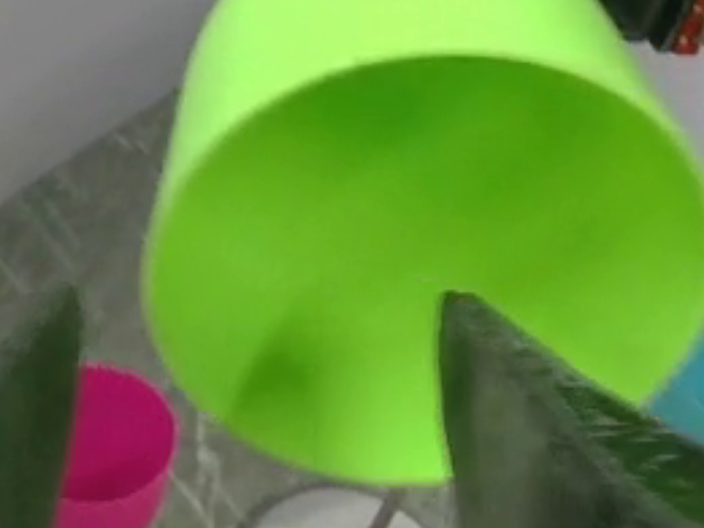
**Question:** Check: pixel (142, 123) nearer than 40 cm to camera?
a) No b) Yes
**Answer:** a

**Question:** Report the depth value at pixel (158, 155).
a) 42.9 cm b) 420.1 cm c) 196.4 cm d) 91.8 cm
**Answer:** d

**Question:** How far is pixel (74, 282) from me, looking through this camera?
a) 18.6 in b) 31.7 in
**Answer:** b

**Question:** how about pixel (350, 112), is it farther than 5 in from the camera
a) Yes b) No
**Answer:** a

